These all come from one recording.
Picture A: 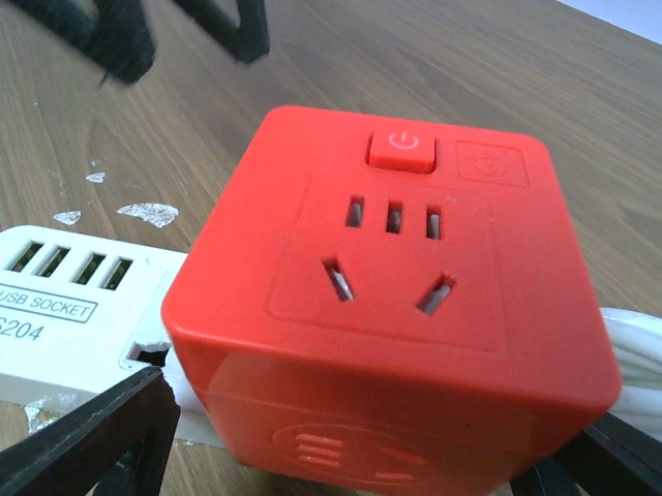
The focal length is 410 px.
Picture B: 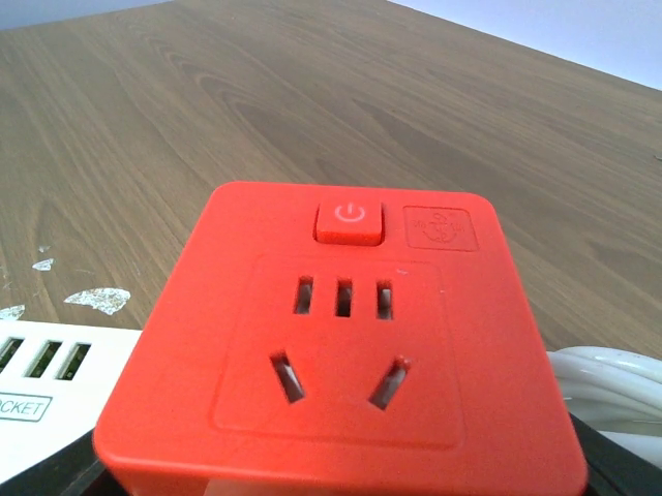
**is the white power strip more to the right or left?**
left

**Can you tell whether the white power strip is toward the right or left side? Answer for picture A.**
left

